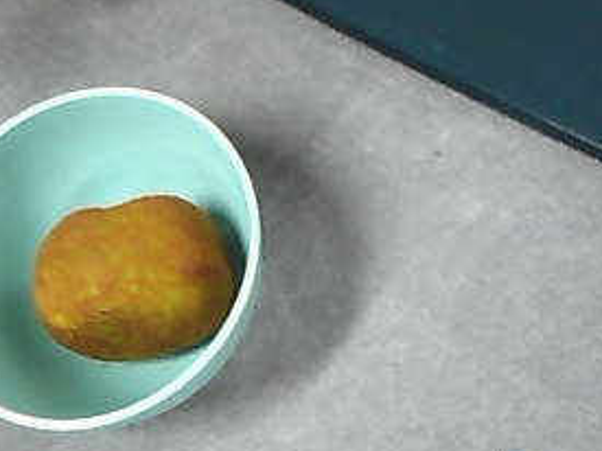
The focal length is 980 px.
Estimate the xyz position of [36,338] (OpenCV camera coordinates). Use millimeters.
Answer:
(-96, 41, 351)

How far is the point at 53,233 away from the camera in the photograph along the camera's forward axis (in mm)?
343

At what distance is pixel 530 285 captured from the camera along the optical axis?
0.343 meters

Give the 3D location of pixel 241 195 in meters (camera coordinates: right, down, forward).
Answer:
(-0.019, -0.010, 0.327)

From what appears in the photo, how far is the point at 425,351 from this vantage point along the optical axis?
1.116ft

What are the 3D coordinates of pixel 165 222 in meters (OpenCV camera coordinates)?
(-0.046, -0.001, 0.329)

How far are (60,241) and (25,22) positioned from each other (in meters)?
0.137

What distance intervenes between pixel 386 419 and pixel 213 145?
10.8 centimetres

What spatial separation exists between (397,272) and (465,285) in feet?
0.076

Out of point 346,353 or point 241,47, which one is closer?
point 346,353

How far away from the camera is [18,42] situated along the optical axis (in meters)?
0.425

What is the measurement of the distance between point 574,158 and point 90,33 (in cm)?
20.3

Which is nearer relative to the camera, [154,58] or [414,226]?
[414,226]

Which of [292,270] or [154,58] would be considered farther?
[154,58]

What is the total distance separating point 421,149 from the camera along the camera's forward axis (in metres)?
0.369

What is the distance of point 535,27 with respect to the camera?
376 mm

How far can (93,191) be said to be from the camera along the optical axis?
0.367 metres

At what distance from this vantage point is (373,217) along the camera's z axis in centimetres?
36.3

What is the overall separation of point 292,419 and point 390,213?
3.24 inches

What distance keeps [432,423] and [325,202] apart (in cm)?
9.0

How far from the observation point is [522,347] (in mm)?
335
